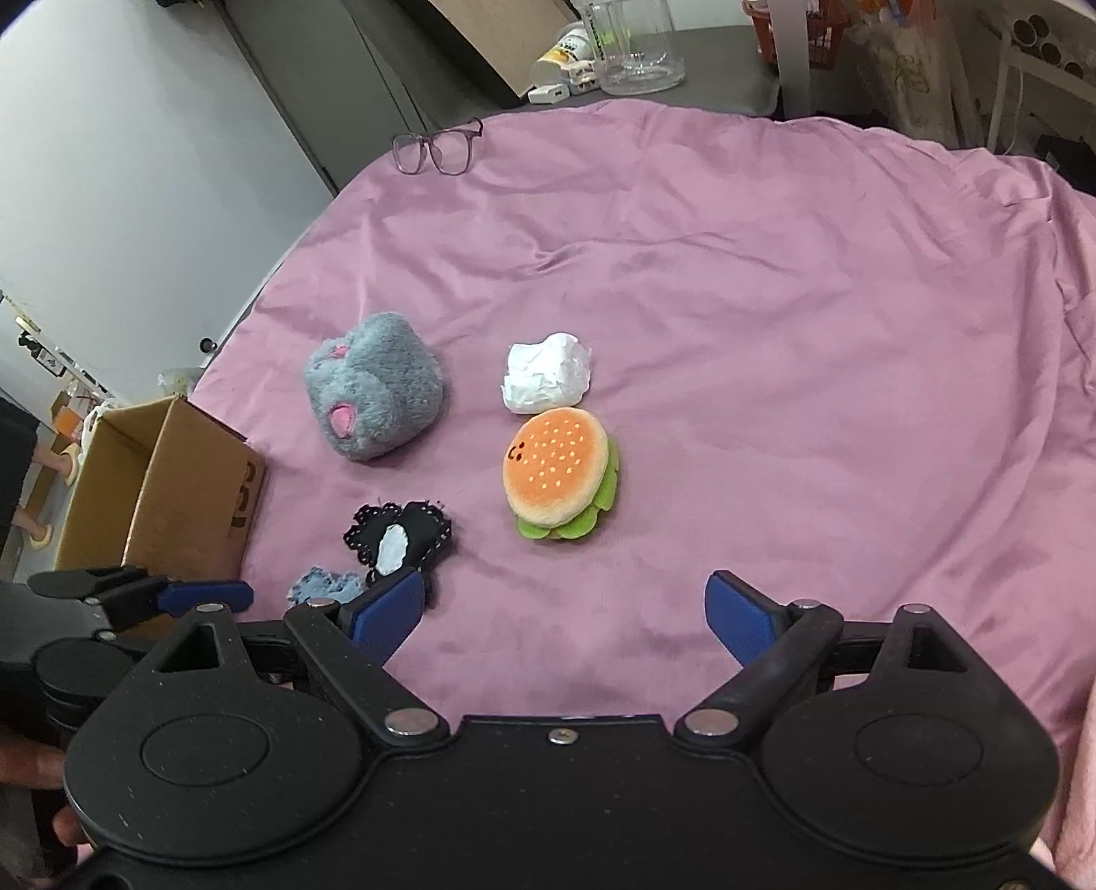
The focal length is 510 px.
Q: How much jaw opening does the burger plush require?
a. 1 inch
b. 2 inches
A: b.
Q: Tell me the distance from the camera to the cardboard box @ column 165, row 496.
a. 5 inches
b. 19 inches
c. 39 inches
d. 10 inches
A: d.
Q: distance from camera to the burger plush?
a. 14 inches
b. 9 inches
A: b.
